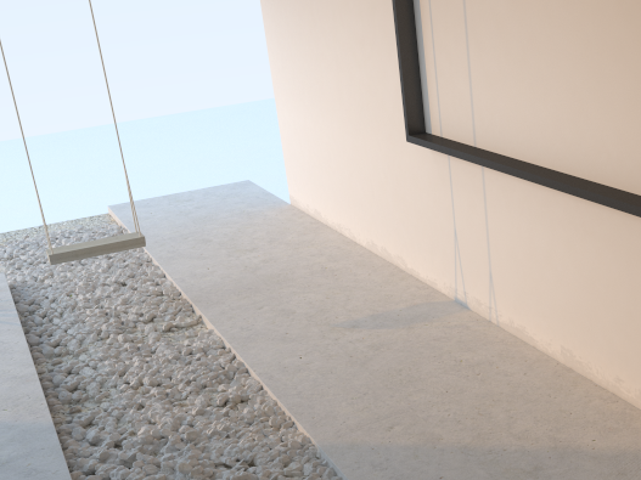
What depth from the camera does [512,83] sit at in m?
4.14

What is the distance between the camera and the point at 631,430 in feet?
11.6

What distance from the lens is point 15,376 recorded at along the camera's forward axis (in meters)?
4.71

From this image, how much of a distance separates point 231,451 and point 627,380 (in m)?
1.45

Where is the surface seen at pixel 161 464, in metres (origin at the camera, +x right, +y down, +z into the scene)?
(-0.57, 0.79, 3.80)

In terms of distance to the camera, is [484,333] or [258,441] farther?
[484,333]

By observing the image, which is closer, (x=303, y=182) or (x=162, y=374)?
(x=162, y=374)

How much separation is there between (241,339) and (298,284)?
783 millimetres

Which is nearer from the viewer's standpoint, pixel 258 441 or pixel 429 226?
pixel 258 441

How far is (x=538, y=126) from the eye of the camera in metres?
4.01

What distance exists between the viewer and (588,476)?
3278 mm

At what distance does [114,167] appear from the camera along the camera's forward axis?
13.8m

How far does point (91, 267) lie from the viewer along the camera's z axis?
6614mm

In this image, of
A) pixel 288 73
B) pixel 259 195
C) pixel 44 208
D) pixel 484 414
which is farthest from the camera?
pixel 44 208

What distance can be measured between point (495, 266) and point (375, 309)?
2.47ft

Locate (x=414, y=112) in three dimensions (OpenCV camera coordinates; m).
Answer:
(0.43, -0.57, 4.97)

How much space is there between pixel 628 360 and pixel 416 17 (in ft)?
6.28

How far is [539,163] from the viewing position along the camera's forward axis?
13.3 feet

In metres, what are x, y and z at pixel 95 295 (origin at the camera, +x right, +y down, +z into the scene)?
(-1.23, 0.32, 6.08)

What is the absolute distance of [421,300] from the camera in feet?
17.0

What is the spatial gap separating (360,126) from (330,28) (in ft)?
1.87

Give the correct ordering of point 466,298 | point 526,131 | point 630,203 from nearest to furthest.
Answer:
point 630,203
point 526,131
point 466,298

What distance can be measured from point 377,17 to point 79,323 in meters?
2.12
